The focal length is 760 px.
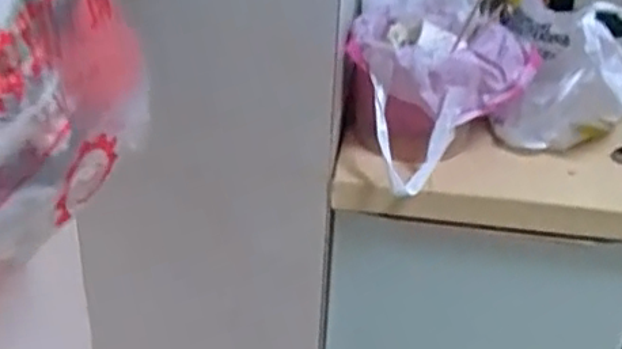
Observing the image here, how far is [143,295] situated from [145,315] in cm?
4.1

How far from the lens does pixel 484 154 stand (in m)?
1.02

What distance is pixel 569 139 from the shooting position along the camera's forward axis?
0.99 metres

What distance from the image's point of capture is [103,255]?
1042 mm

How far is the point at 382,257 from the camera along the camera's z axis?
99.9cm

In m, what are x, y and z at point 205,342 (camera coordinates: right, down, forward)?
(-0.161, 0.257, 1.183)

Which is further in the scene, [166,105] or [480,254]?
[480,254]

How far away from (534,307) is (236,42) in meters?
0.53

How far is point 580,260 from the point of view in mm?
942

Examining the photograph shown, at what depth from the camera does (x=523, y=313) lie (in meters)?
1.02

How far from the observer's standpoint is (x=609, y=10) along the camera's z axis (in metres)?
0.94

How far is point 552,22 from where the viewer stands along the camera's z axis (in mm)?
995

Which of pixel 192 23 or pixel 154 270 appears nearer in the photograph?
pixel 192 23

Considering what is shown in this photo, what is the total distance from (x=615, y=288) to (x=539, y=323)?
0.381 ft

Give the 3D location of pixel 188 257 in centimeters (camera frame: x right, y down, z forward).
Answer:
(-17.3, 11.6, 108.0)

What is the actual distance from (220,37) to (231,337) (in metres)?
0.56

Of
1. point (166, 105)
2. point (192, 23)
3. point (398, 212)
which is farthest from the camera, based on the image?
point (398, 212)

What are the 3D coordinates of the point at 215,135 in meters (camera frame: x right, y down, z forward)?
(-0.115, -0.048, 0.916)

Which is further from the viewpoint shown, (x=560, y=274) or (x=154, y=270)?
(x=154, y=270)

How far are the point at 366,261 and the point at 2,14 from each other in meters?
0.66

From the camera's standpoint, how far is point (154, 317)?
3.729ft

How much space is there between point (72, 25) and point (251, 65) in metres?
0.31

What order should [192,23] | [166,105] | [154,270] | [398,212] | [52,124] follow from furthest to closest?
[154,270] > [398,212] > [166,105] > [192,23] > [52,124]
